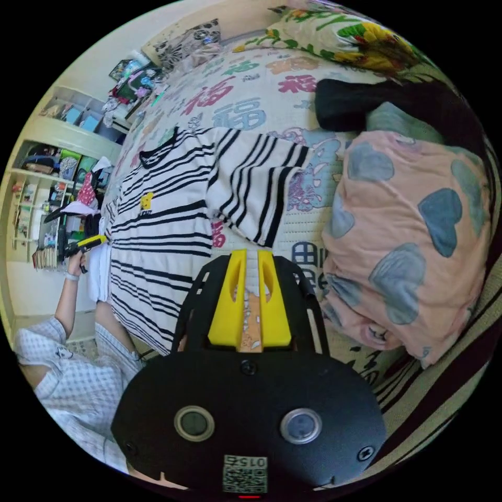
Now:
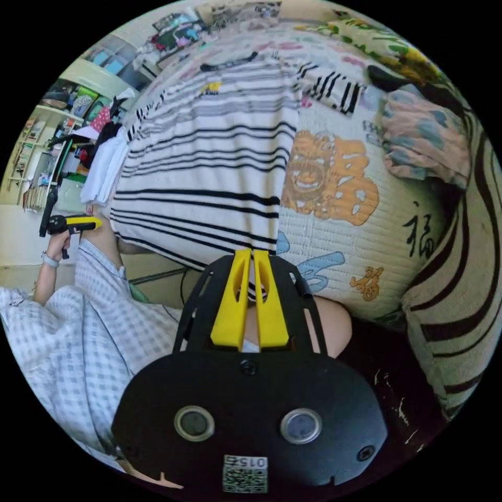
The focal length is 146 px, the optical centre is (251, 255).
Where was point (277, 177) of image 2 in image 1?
hidden
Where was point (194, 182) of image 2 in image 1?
[158, 321]
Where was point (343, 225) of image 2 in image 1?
hidden
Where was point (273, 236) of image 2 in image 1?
hidden
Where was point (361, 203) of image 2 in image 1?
hidden
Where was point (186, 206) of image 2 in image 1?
[159, 336]
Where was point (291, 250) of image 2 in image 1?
hidden
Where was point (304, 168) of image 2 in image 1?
hidden
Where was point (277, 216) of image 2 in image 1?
hidden
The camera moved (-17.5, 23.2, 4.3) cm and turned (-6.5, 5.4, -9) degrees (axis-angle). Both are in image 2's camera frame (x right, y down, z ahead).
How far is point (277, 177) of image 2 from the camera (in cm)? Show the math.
Match in image 1: hidden, so can't triangulate
Estimated depth ≈ 21.1 cm
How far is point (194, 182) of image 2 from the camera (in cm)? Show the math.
Match in image 1: (158, 321)
Lens distortion: too large to triangulate
Estimated depth ≈ 25.2 cm
